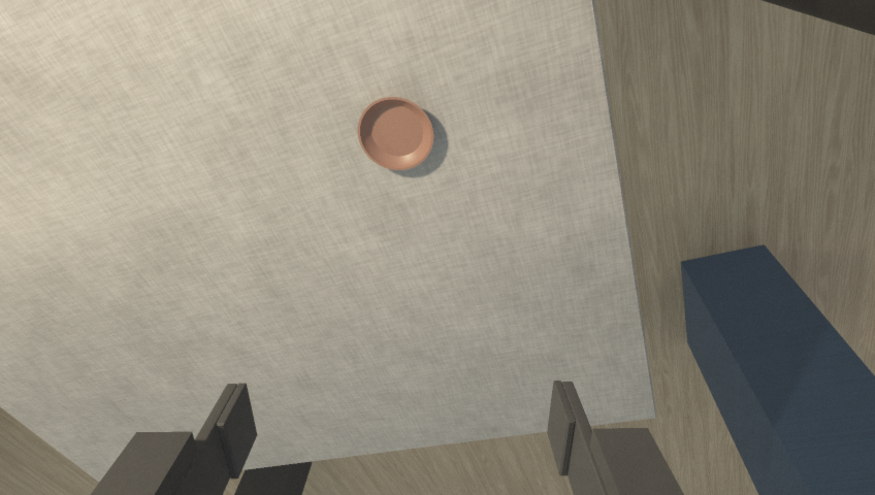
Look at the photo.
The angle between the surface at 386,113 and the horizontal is 1°.
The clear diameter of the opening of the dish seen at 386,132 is 6cm.
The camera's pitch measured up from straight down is 35°.
